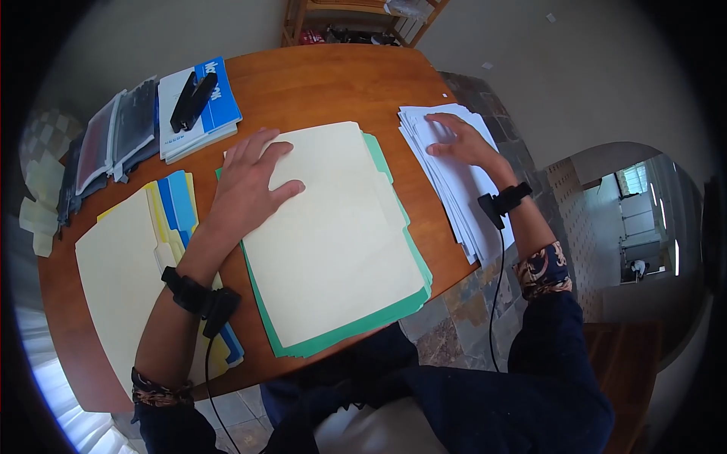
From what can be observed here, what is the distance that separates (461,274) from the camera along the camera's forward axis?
39.4cm

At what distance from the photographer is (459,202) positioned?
41.0 centimetres

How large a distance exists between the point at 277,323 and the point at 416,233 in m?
0.253

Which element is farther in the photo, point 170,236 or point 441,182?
point 441,182

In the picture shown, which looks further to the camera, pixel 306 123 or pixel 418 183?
pixel 418 183

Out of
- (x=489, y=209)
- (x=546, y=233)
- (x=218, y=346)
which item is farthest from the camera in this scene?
(x=489, y=209)

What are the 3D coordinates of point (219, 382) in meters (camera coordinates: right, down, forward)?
(-0.204, 0.206, 0.229)

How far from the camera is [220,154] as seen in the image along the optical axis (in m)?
0.291

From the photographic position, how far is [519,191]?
0.320 m

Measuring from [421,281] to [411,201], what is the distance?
13.6 centimetres

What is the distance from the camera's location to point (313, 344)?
0.285 m

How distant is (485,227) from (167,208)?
0.561 m

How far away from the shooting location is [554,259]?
0.277m

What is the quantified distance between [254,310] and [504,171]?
437mm

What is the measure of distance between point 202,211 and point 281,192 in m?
0.126

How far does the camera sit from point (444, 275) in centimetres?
38.0

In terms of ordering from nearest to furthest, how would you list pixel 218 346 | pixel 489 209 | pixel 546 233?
1. pixel 218 346
2. pixel 546 233
3. pixel 489 209

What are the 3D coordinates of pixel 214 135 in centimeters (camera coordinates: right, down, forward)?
(-23.4, -15.6, 28.1)

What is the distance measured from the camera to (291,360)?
274 mm

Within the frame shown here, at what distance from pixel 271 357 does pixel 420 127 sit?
1.563ft

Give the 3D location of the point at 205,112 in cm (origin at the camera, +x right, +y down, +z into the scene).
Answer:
(-25.9, -20.1, 27.1)

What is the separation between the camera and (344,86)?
1.295 feet

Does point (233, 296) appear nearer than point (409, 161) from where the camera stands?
Yes
